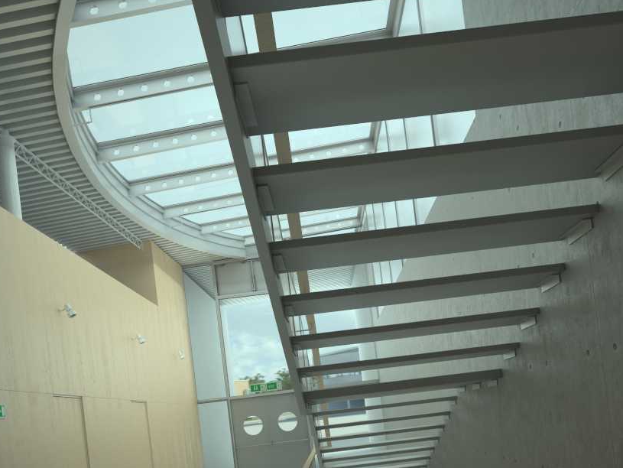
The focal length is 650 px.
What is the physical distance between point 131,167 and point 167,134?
4.58 feet

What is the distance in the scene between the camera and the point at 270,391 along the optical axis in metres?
16.3

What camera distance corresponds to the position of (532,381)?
4079 mm

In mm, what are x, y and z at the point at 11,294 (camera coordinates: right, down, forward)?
(-3336, 671, 7396)

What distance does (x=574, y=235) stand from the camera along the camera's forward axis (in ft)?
10.9

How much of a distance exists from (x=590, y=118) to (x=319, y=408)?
13948 mm

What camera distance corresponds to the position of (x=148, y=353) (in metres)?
12.5

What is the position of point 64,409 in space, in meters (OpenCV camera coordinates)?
(-3.19, 2.21, 8.18)

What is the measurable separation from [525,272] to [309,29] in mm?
6028

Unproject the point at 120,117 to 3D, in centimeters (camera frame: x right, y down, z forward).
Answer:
(-269, -156, 1000)

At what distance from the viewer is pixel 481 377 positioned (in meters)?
4.78

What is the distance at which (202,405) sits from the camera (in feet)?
53.4

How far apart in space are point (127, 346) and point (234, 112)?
973 centimetres

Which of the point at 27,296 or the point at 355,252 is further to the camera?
the point at 27,296

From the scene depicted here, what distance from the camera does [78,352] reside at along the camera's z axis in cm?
898

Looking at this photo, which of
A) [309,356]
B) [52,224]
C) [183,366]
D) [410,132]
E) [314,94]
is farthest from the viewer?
[309,356]

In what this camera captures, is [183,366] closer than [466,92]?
No

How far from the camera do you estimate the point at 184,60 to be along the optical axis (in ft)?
29.2

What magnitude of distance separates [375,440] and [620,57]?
14671mm

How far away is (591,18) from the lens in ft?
7.27

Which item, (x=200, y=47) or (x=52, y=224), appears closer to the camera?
(x=200, y=47)

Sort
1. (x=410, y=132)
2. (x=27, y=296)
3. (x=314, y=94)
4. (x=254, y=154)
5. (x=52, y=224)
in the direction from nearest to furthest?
(x=314, y=94) < (x=254, y=154) < (x=27, y=296) < (x=410, y=132) < (x=52, y=224)

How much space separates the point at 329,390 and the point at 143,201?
9154 mm
